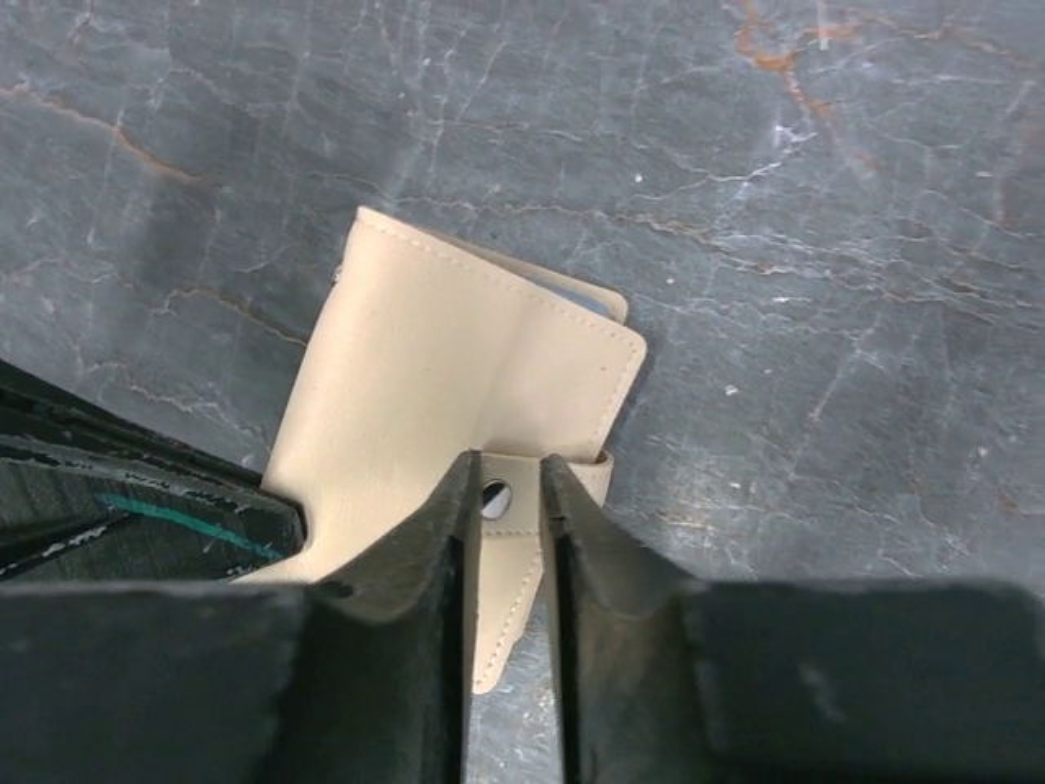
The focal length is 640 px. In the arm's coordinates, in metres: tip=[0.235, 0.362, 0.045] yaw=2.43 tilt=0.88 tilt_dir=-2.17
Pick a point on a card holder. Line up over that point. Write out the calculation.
Card holder: pixel (451, 347)
Spot straight below the gripper: (513, 466)
Error right in the picture: about -0.013 m
Error up in the picture: about 0.029 m
Picture right, in the arm's axes = (cos(yaw), sin(yaw)) = (cos(2.43), sin(2.43)) = (-0.757, 0.653)
Picture up, in the arm's axes = (-sin(yaw), cos(yaw)) = (-0.653, -0.757)
Move = error right * picture right + error up * picture up = -0.013 * (-0.757, 0.653) + 0.029 * (-0.653, -0.757) = (-0.009, -0.030) m
Goal = tip + move = (0.235, 0.362) + (-0.009, -0.030) = (0.226, 0.332) m
Length of the move = sqrt((-0.009)^2 + (-0.030)^2) = 0.031 m
Lined up before moving (within 0.02 m)? 0.031 >= 0.02, so no
